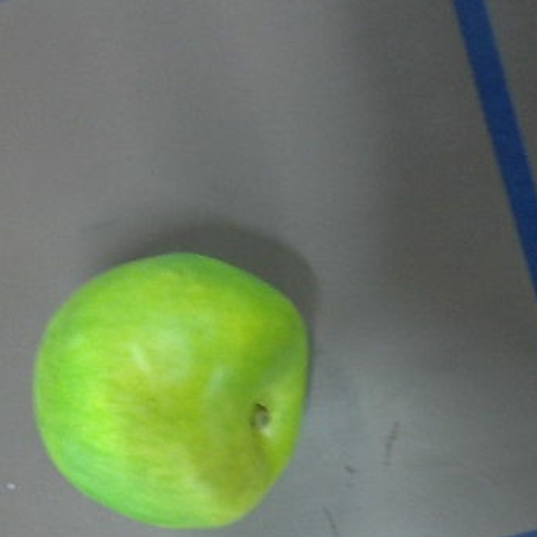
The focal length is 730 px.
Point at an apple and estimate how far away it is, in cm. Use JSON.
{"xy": [172, 362], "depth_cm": 20.5}
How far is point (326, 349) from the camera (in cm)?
26.4
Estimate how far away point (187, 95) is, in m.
0.250
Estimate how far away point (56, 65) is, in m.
0.251
